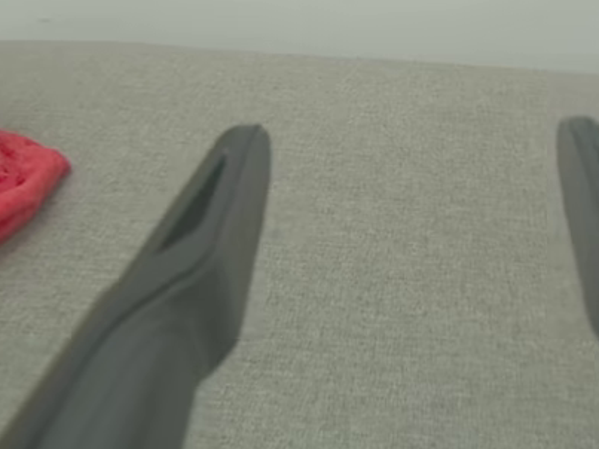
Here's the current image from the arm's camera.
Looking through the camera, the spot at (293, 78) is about 0.463m away.
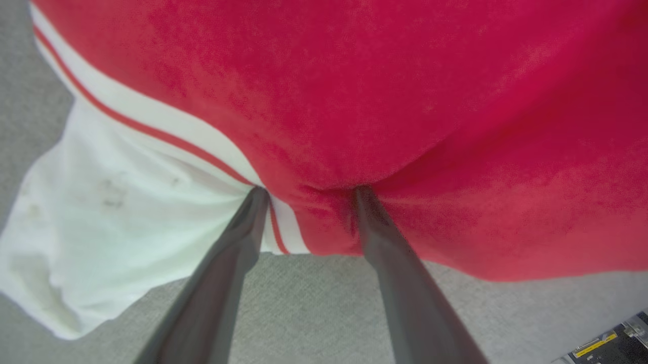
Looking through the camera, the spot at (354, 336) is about 0.115m away.
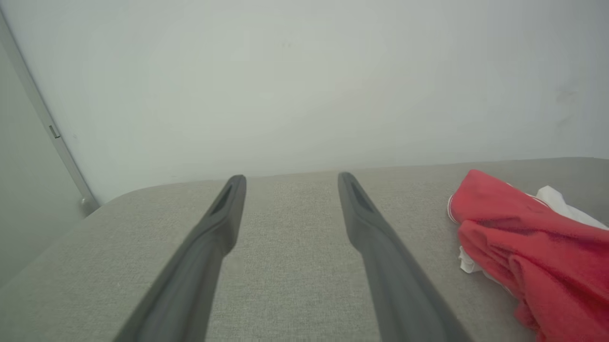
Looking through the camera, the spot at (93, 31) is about 0.517m away.
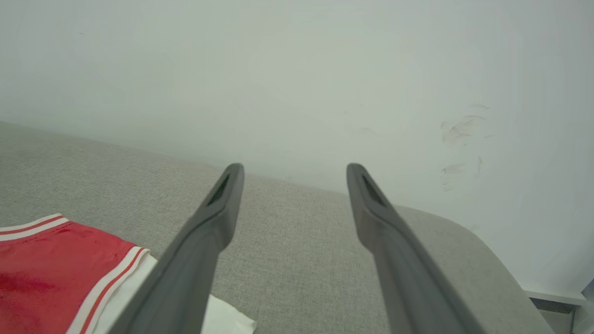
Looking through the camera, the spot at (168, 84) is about 0.551m away.
